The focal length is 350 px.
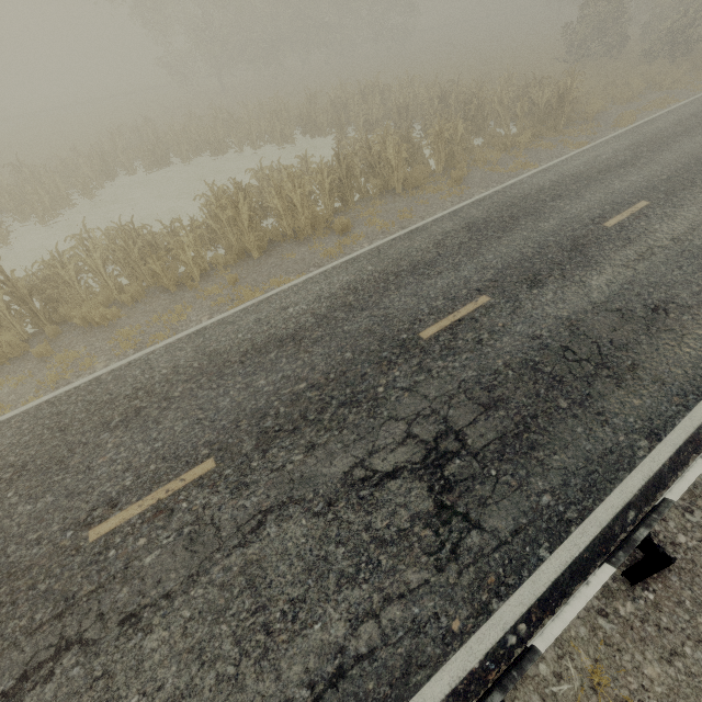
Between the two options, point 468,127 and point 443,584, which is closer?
point 443,584

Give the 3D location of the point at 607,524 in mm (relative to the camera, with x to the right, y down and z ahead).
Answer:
(3021, 2051, 4141)

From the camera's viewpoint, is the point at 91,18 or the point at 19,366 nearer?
the point at 19,366

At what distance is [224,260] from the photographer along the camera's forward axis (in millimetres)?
9906

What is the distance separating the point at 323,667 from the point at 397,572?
1.15m

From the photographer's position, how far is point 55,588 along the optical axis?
4.28 metres

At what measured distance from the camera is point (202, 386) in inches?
252

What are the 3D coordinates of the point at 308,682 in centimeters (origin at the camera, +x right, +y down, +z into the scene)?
(-42, 326, 345)

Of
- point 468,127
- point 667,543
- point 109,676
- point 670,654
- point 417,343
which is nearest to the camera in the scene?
point 670,654

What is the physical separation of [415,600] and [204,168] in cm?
2231

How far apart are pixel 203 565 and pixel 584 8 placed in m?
31.9

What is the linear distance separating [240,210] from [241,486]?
7080 mm

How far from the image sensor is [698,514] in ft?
13.8

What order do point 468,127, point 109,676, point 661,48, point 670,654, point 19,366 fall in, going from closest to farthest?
point 670,654, point 109,676, point 19,366, point 468,127, point 661,48

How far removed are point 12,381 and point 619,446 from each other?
1136 cm

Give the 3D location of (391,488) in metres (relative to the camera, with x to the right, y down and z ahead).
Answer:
(0.53, 1.83, 4.66)

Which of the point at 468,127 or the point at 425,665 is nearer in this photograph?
the point at 425,665

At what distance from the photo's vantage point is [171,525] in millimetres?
4645

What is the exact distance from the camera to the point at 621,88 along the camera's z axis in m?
16.9

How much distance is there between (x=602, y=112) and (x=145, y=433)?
21192 millimetres

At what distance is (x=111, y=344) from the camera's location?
26.5 feet

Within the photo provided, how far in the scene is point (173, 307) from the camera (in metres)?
8.85
